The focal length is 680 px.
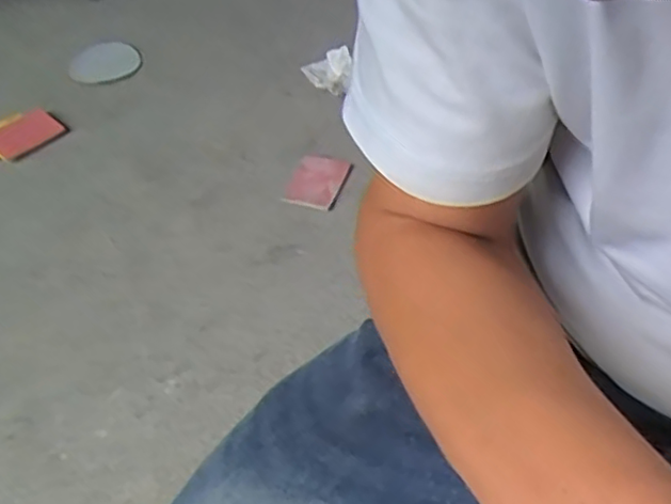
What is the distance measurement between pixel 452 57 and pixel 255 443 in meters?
0.278

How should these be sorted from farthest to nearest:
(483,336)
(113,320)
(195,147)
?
(195,147)
(113,320)
(483,336)

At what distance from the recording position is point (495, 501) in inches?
9.07

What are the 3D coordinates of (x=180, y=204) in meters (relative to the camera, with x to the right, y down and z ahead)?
(-0.220, -0.068, 0.992)

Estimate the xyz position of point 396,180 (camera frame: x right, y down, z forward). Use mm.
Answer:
(29, -33, 319)

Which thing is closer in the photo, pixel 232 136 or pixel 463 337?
pixel 463 337

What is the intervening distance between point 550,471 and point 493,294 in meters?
0.092

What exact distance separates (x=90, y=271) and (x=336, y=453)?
0.568 m

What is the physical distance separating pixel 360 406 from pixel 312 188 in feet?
2.056

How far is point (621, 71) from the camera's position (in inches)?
9.24

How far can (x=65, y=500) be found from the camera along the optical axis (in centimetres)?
69.4

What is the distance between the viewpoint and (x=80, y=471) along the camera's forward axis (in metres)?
0.709

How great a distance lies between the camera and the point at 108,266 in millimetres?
878

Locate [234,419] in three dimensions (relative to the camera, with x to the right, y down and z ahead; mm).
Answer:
(-108, 180, 745)

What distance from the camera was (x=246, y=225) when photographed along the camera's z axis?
3.500ft

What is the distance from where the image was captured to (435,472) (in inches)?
14.59

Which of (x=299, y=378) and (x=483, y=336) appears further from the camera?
(x=299, y=378)

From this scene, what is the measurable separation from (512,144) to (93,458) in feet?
1.948

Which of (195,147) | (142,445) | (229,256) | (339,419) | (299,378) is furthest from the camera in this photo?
(195,147)

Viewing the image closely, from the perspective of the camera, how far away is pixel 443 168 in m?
0.295

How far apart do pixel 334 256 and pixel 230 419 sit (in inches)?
10.16

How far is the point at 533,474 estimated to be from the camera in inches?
8.66
